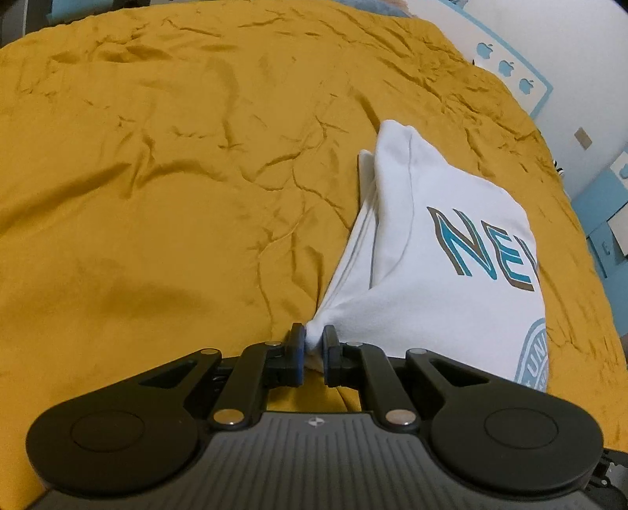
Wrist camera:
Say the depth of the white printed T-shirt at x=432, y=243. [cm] Estimated at 21.0 centimetres.
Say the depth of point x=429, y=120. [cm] Estimated at 50.9 centimetres.
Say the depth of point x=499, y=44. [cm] Estimated at 107.6 centimetres.
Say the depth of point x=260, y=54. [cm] Estimated at 37.5 centimetres.
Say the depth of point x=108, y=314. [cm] Estimated at 10.8 centimetres.
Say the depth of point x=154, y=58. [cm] Estimated at 26.9 centimetres.
